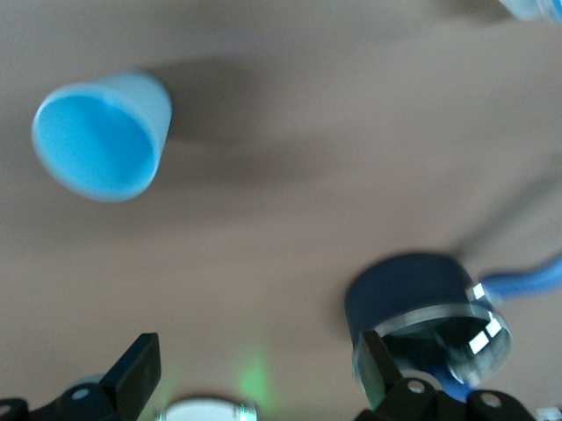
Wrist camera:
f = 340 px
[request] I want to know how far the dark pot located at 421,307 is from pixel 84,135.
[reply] Around 13.0 inches
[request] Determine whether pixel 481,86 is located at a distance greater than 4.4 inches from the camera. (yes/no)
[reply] Yes
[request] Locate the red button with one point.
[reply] No red button in this image
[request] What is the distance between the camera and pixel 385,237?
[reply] Around 14.8 inches
